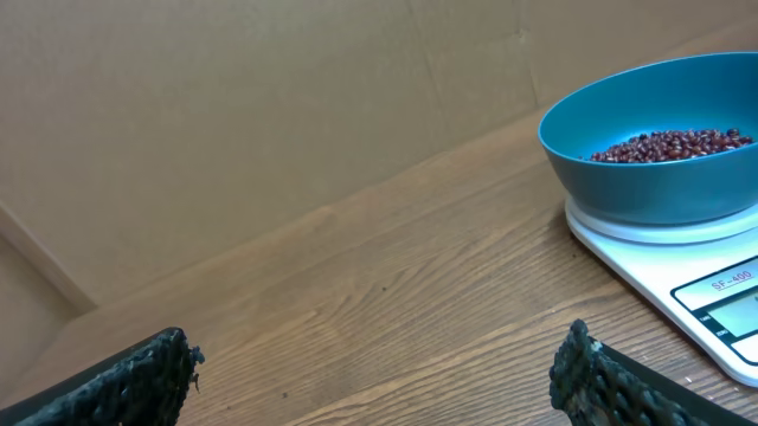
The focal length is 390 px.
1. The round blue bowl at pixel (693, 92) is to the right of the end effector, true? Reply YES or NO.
YES
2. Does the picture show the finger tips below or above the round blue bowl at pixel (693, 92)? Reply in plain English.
In the picture, the finger tips are below the round blue bowl at pixel (693, 92).
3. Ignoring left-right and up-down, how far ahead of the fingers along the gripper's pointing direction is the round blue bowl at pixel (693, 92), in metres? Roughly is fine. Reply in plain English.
Looking down the gripper's axis, the fingertips are behind the round blue bowl at pixel (693, 92) by 0.26 metres.
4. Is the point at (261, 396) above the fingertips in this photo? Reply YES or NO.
NO.
